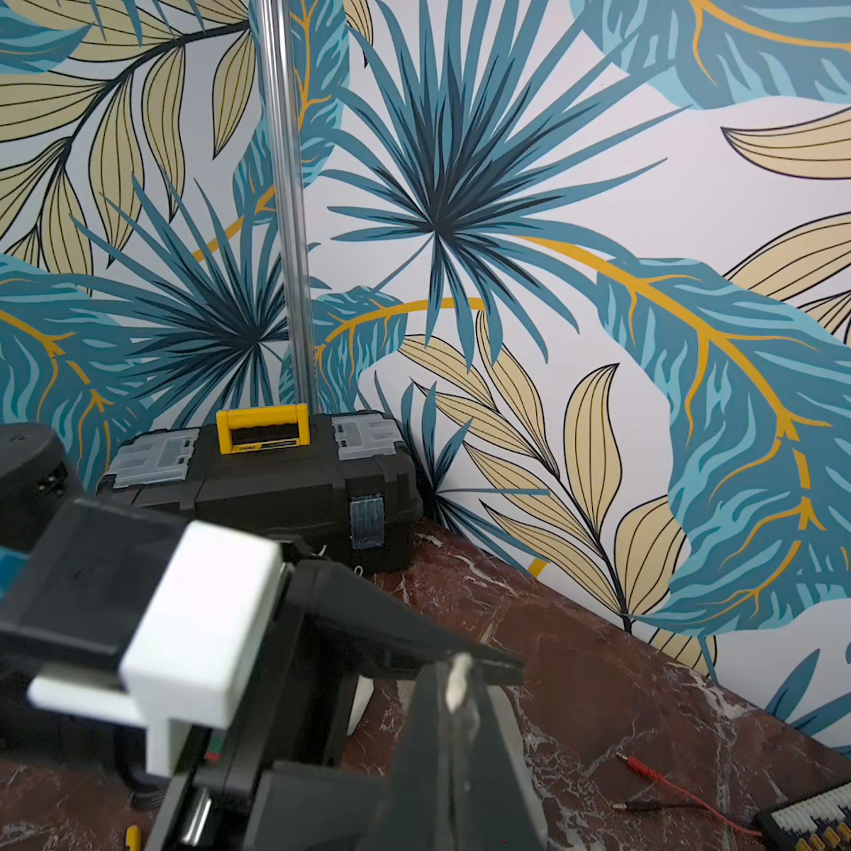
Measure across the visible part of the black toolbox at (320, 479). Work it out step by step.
Real size: about 40.8 cm
Edge pixels: (155, 432), (422, 508)
Size in pixels = sqrt((422 - 155)^2 + (508 - 432)^2) = 278 px
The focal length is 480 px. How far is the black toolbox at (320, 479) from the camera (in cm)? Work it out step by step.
Distance from the camera = focal length * real size / size in pixels = 480 * 40.8 / 278 = 70.4 cm
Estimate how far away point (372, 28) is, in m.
0.65
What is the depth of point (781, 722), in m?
0.56
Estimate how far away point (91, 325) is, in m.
0.65
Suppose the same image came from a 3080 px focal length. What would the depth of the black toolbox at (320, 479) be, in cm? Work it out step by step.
Distance from the camera = focal length * real size / size in pixels = 3080 * 40.8 / 278 = 452.0 cm
